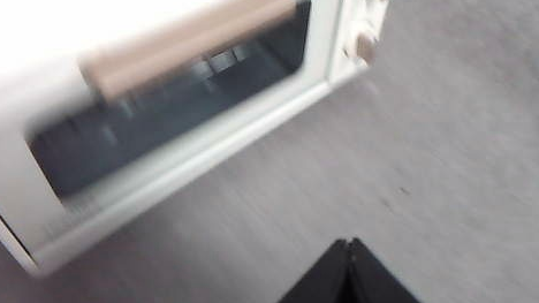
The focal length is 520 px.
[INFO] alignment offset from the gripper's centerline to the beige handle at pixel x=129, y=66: Left: 12 centimeters and up: 1 centimeter
